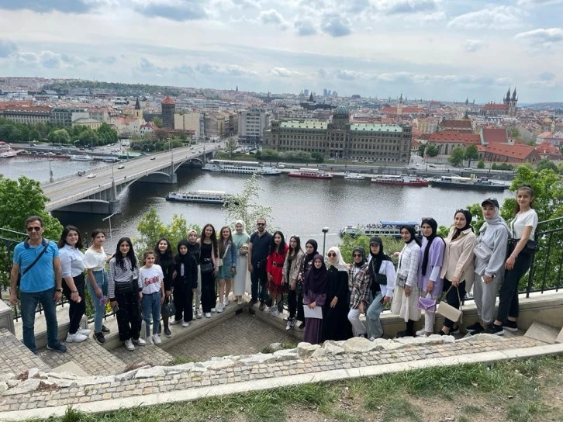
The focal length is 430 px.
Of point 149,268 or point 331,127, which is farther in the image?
point 331,127

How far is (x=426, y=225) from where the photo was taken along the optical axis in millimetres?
4289

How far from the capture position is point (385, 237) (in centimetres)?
2228

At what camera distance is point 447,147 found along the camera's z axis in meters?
74.9

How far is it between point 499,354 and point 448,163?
228 feet

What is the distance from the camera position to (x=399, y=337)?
15.7 ft

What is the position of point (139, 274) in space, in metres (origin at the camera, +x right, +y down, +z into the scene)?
(-1.55, 0.70, 4.73)

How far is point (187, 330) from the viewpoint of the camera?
221 inches

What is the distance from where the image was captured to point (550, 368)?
11.0 ft

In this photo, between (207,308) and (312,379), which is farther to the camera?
(207,308)

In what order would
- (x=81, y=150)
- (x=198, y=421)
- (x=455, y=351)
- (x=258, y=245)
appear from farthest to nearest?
(x=81, y=150) > (x=258, y=245) > (x=455, y=351) > (x=198, y=421)

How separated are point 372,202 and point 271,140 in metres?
36.7

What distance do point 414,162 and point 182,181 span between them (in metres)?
38.9

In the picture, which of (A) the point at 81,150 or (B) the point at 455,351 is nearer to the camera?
(B) the point at 455,351

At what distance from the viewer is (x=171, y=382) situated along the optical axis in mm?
3244

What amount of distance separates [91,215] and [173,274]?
32.0m

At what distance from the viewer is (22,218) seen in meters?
14.9

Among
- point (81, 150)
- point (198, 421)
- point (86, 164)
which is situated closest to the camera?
point (198, 421)

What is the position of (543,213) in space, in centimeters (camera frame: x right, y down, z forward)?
(792, 8, 1315)

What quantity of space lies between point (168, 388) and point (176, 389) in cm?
7

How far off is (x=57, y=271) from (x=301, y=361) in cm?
252

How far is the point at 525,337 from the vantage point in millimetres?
4031

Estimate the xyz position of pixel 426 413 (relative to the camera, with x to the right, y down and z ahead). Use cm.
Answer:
(97, 136, 292)
